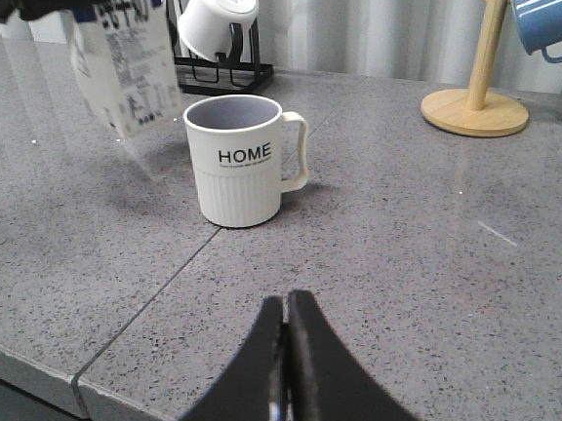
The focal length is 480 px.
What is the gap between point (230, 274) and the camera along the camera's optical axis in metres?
0.38

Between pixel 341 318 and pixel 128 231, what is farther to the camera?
pixel 128 231

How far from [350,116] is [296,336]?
1.854 ft

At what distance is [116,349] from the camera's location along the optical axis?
318mm

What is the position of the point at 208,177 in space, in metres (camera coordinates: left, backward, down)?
(0.061, -0.401, -0.027)

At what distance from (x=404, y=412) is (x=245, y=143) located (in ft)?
1.06

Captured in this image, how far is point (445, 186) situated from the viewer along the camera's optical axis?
0.48 meters

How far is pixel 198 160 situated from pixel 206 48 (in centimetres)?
31.0

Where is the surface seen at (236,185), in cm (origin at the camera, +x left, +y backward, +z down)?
(3.7, -39.8, -2.1)

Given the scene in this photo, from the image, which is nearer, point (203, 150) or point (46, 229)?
point (203, 150)

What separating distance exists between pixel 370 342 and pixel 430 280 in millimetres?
80

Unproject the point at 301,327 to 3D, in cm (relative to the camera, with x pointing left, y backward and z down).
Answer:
(-0.4, -9.5, 2.3)

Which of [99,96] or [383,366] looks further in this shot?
[99,96]

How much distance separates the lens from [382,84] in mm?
731

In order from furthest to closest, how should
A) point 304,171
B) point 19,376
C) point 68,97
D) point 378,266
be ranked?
point 68,97 → point 304,171 → point 378,266 → point 19,376

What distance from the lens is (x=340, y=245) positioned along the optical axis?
0.40m

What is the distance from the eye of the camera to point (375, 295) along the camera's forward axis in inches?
13.88

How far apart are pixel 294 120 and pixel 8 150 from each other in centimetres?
36.7

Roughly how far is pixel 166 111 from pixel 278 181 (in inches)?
5.84

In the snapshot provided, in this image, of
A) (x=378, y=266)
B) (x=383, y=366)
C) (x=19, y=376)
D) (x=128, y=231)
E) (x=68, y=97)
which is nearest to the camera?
(x=383, y=366)

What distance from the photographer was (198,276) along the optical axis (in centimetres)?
37.5

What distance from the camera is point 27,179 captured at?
1.675ft

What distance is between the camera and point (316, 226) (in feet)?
1.40
